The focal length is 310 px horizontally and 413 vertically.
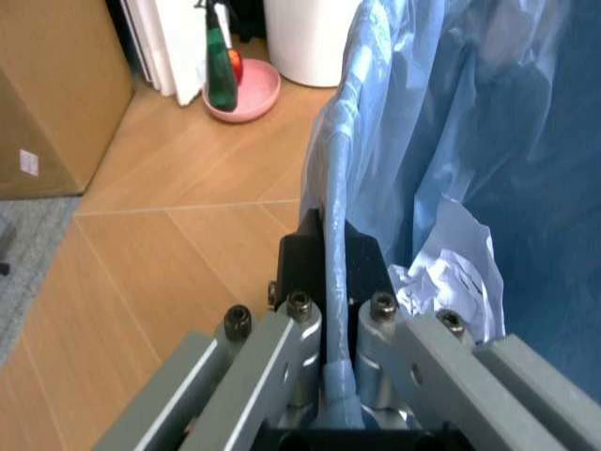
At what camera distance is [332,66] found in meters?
0.800

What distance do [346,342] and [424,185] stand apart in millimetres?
165

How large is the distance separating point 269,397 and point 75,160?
73.8 cm

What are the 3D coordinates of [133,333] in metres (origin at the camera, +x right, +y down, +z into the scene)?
(-0.273, 0.131, 0.499)

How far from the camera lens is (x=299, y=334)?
0.283ft

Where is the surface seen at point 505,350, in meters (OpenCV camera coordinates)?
(0.051, 0.023, 0.074)

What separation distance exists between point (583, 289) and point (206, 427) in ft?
0.817

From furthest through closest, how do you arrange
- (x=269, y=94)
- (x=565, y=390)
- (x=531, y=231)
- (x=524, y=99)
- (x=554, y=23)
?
(x=269, y=94), (x=531, y=231), (x=524, y=99), (x=554, y=23), (x=565, y=390)

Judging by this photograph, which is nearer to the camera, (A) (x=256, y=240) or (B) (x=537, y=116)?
(B) (x=537, y=116)

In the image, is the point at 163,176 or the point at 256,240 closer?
the point at 256,240

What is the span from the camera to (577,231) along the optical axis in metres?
0.195

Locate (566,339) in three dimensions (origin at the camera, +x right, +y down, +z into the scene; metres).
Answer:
(0.185, 0.058, 0.209)

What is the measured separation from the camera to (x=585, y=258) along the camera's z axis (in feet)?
0.645

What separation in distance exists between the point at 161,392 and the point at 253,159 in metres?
0.653

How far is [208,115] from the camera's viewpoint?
792 mm

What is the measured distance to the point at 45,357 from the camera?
48.3cm

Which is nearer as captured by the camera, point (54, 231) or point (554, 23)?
point (554, 23)

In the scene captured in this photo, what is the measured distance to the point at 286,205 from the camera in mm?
629

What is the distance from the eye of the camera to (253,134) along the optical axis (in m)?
0.747

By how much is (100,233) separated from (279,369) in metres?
0.661

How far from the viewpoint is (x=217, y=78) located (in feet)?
2.420

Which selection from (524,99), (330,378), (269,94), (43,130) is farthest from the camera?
(269,94)

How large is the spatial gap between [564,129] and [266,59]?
856 millimetres
